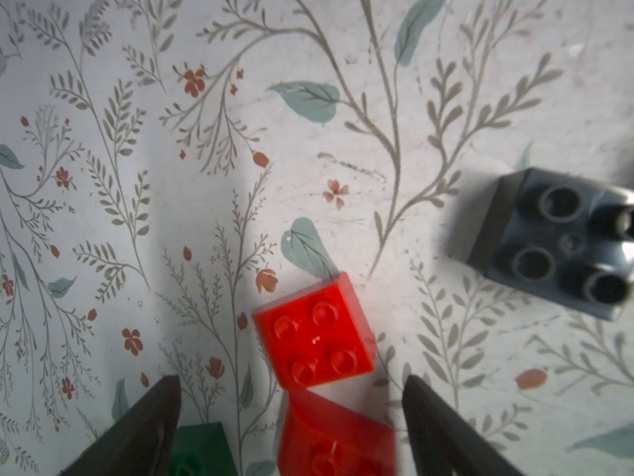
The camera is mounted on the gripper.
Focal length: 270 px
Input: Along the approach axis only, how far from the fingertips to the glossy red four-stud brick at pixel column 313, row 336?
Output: About 11 mm.
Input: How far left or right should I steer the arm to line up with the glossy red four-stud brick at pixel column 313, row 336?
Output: 9 mm to the right.
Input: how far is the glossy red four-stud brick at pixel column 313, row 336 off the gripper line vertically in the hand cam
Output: 12 mm up.
